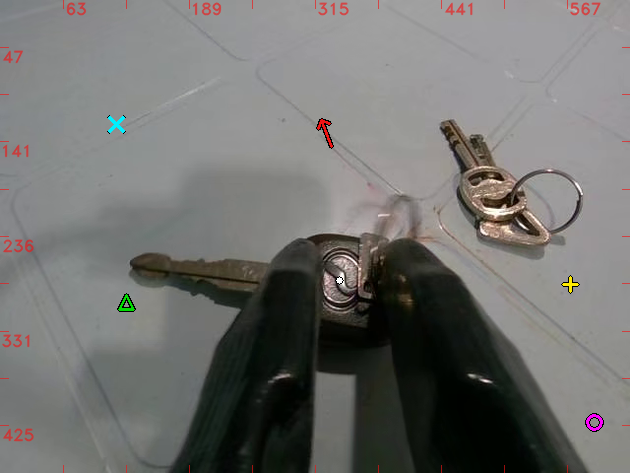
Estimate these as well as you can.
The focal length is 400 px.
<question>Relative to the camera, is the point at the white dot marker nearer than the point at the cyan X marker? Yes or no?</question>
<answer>yes</answer>
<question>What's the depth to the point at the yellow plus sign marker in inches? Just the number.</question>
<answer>4.7</answer>
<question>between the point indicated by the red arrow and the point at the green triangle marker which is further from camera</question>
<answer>point indicated by the red arrow</answer>
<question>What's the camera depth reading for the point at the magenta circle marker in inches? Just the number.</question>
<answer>3.8</answer>
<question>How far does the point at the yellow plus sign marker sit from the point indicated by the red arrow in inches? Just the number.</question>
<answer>4.0</answer>
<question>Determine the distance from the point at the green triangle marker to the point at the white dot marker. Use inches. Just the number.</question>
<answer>2.3</answer>
